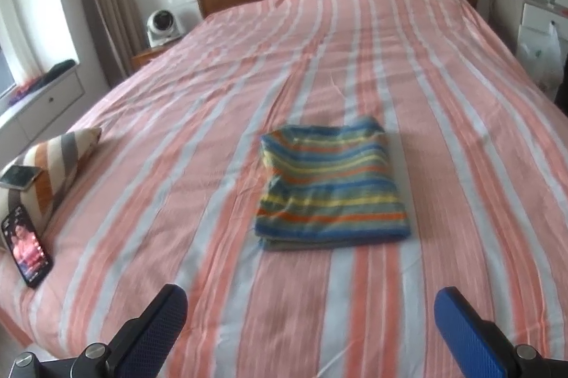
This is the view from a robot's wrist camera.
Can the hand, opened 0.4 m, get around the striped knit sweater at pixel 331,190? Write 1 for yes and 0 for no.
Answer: 1
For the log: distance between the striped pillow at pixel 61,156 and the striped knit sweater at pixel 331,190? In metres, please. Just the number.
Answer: 0.601
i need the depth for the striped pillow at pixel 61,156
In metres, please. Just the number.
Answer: 0.480
